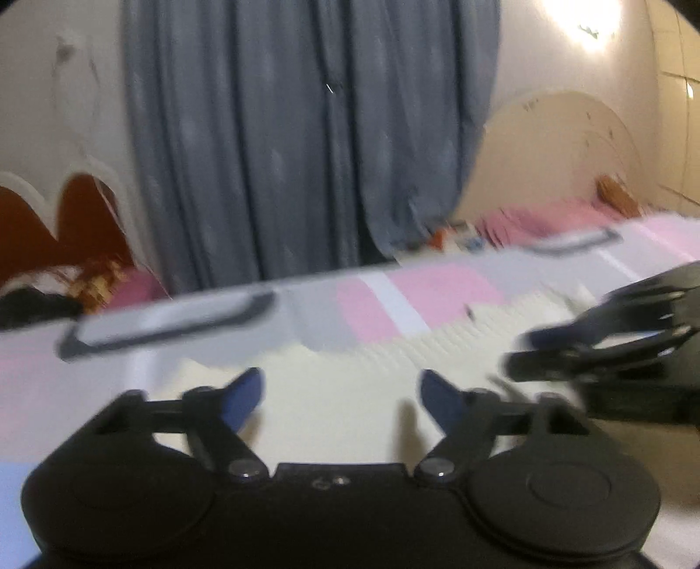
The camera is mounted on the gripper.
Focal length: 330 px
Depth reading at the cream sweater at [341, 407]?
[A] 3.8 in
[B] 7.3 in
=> [B]
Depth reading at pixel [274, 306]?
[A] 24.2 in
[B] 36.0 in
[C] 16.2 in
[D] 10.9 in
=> [D]
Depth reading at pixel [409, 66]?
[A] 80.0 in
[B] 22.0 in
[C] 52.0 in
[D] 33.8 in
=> [D]
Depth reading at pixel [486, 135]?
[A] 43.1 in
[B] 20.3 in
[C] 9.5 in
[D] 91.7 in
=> [A]
